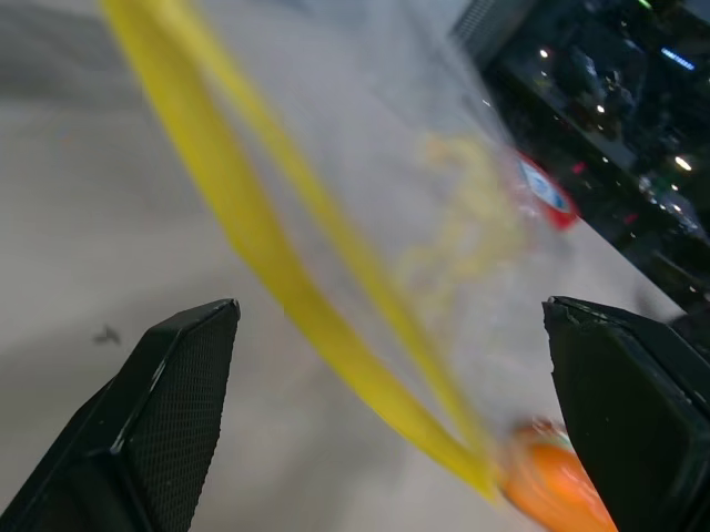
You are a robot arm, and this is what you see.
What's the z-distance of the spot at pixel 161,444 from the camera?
2.5 inches
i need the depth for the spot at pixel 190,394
2.9 inches
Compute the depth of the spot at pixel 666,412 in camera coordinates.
2.4 inches
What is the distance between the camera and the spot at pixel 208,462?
3.2 inches
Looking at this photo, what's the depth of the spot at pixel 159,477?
2.5 inches
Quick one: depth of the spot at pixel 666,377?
2.5 inches
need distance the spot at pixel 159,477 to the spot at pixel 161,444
0.2 inches
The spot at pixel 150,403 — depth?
2.5 inches
